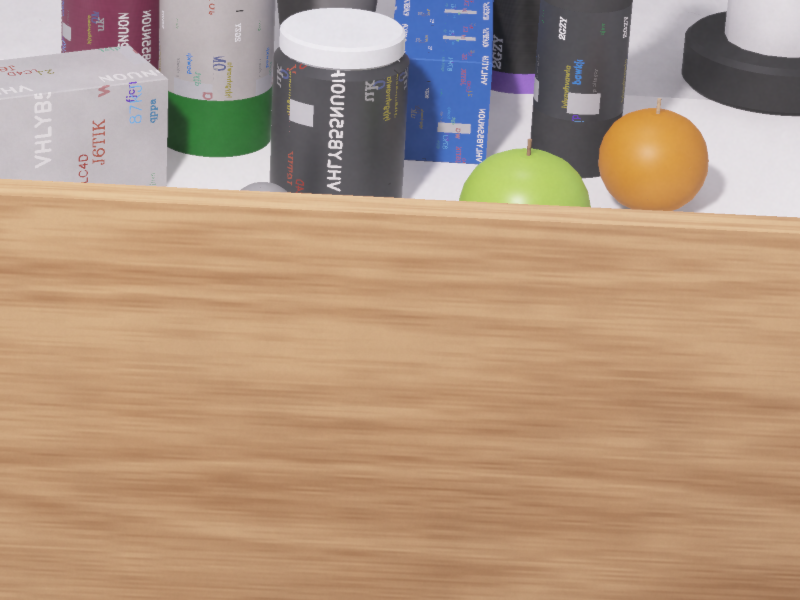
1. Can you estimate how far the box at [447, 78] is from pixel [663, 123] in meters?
It comes to 0.15 m.
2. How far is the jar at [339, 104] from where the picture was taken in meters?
It's about 1.74 m away.
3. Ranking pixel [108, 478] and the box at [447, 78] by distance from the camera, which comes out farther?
That would be the box at [447, 78].
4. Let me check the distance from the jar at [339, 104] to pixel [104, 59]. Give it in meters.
Best guess: 0.17 m.
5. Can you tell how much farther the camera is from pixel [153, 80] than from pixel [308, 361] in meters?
I'd say 0.43 m.
